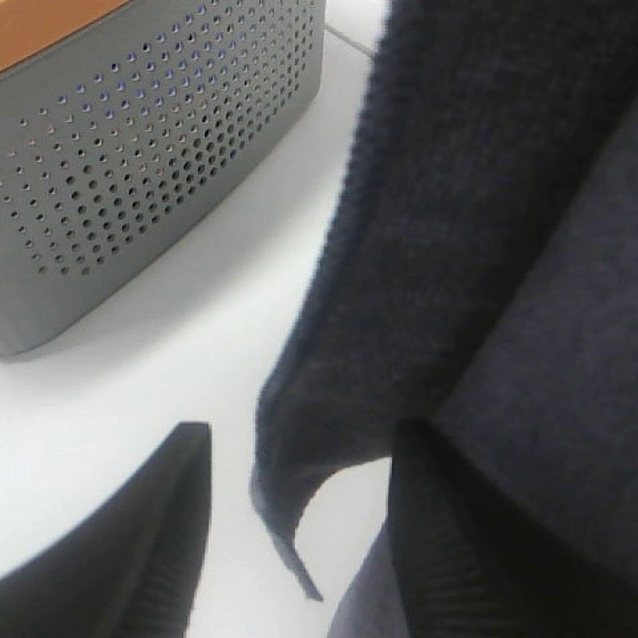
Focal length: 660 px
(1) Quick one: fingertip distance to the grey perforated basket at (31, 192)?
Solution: 22.7cm
